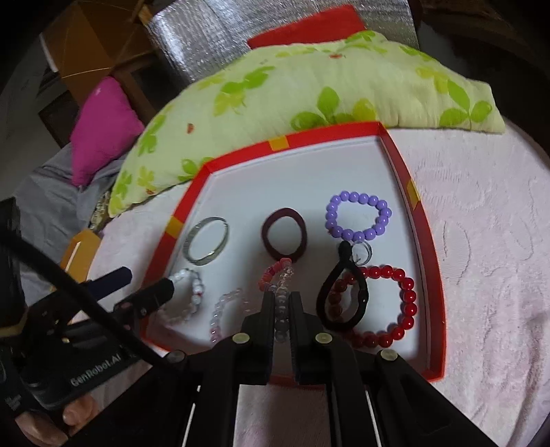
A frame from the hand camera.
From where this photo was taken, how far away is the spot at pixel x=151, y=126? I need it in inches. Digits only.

14.1

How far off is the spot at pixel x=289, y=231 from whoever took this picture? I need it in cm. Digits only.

19.6

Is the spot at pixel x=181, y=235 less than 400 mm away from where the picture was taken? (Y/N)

Y

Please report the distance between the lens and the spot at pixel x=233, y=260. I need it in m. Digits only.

0.203

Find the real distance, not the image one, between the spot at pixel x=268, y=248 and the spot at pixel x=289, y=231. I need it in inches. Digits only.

1.0

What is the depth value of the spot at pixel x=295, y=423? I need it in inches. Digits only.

4.2

